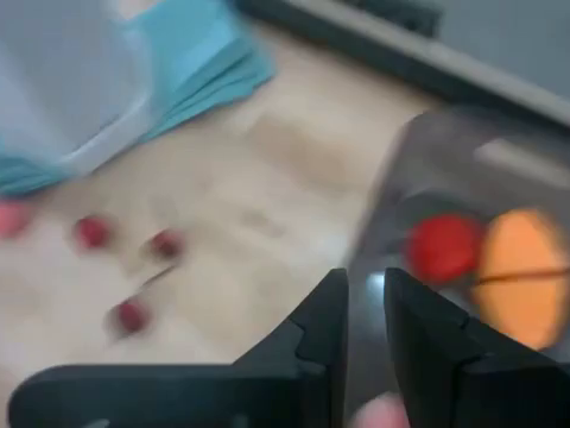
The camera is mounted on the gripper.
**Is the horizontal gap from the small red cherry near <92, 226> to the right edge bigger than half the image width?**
Yes.

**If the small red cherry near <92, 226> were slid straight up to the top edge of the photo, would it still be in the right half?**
No.

